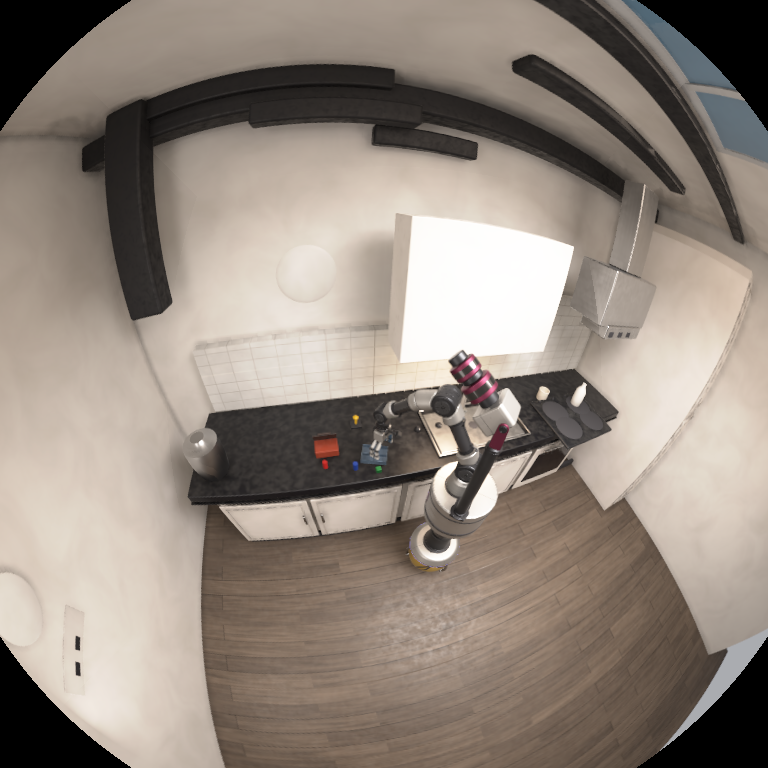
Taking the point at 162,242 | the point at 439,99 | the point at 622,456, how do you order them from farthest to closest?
1. the point at 622,456
2. the point at 162,242
3. the point at 439,99

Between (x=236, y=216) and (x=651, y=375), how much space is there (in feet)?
10.747

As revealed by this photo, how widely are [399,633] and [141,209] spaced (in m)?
2.923

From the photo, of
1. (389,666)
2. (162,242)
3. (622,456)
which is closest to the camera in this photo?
(162,242)

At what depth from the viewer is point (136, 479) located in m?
1.153

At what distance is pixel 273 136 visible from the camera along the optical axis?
0.945m

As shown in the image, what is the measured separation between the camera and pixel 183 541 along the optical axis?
1.485 meters

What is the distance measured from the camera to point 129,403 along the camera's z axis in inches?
47.84

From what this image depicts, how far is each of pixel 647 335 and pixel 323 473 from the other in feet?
9.190

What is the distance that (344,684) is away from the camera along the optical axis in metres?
1.055

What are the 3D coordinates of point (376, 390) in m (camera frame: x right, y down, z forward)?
(-0.055, 0.048, 2.037)

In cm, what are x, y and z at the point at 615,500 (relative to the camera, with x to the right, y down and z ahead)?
(242.3, 121.9, 199.9)

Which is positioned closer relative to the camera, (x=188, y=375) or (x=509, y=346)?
(x=509, y=346)

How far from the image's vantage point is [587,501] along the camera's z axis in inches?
88.13

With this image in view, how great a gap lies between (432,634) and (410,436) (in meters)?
1.519

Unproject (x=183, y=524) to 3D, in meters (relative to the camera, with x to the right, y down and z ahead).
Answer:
(-1.565, 1.097, 1.568)

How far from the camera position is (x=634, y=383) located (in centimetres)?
180.8

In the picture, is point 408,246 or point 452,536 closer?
point 408,246

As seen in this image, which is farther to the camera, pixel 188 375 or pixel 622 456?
pixel 622 456

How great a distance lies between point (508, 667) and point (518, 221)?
10.566ft

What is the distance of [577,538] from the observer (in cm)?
192.1

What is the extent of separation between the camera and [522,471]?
2270 millimetres

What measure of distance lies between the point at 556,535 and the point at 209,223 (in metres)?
3.574
